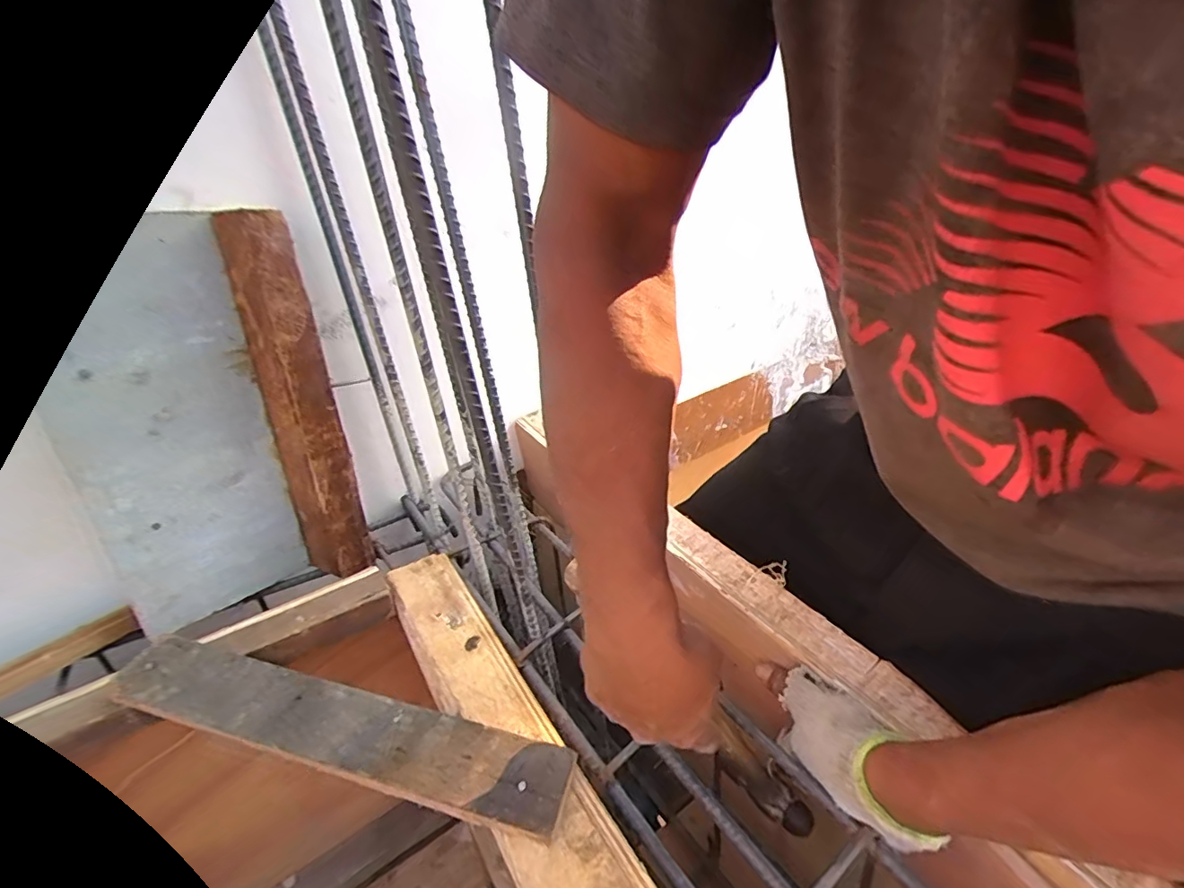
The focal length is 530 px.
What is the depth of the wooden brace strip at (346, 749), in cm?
39.8
